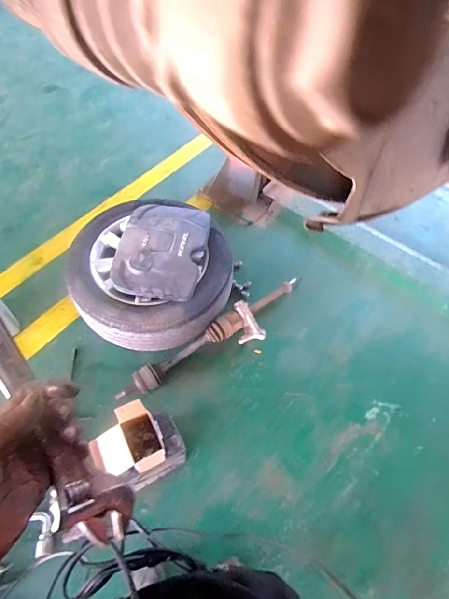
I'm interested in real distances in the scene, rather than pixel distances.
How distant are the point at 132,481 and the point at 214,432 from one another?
0.360 metres

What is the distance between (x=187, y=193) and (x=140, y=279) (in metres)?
0.779

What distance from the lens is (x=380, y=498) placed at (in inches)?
52.61

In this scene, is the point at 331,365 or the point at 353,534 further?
the point at 331,365

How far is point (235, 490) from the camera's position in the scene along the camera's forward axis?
1.331 metres

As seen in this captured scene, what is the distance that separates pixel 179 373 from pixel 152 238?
21.38 inches

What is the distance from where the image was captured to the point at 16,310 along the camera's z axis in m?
1.527

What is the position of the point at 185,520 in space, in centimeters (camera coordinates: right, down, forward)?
(-12.9, 72.3, 125.5)

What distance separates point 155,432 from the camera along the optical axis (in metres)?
1.167

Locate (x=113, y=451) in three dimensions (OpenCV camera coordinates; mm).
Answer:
(-323, 442, 1112)

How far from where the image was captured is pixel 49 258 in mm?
1754

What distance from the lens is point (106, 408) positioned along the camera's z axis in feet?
4.631

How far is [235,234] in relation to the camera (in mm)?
1849

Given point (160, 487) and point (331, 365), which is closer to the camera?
point (160, 487)

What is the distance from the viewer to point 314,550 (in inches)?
48.82

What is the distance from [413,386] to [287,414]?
53.7 cm

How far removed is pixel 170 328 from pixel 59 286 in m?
0.542

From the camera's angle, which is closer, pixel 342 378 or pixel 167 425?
pixel 167 425

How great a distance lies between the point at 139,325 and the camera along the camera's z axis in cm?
141.2

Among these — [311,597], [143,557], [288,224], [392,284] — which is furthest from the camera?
[288,224]

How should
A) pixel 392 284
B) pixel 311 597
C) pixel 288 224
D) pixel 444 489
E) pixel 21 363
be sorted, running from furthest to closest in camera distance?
pixel 288 224 → pixel 392 284 → pixel 444 489 → pixel 311 597 → pixel 21 363

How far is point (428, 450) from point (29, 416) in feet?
4.942

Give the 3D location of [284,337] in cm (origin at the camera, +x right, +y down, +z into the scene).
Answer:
(25.7, 16.2, 164.0)
